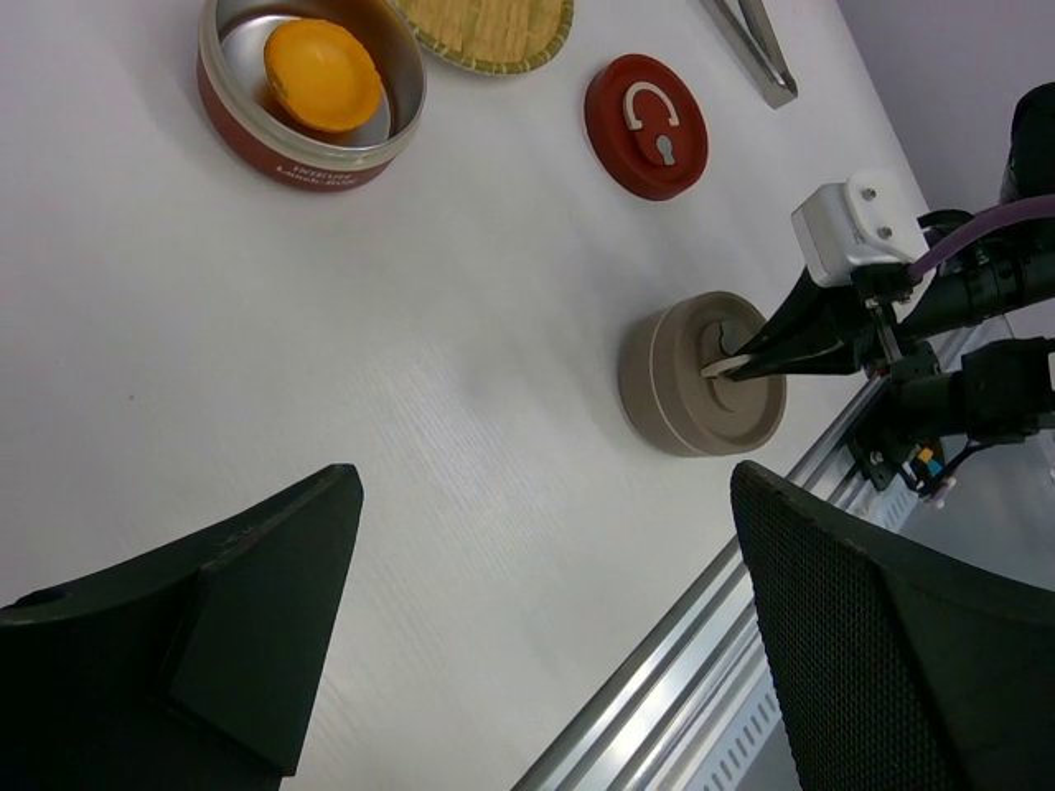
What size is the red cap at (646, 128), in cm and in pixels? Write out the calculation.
Actual size ≈ 11.1 cm
Edge pixels: (609, 66), (683, 190)
Size in pixels = √((683 − 609)² + (190 − 66)²) = 144 px
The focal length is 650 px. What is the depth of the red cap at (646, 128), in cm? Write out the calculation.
Distance from the camera = focal length × actual size ÷ size in pixels = 650 × 11.1 ÷ 144 = 50.1 cm
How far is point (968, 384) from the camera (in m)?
0.575
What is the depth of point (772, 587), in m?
0.122
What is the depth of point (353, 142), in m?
0.369
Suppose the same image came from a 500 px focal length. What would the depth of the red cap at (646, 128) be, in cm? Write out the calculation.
Distance from the camera = focal length × actual size ÷ size in pixels = 500 × 11.1 ÷ 144 = 38.5 cm
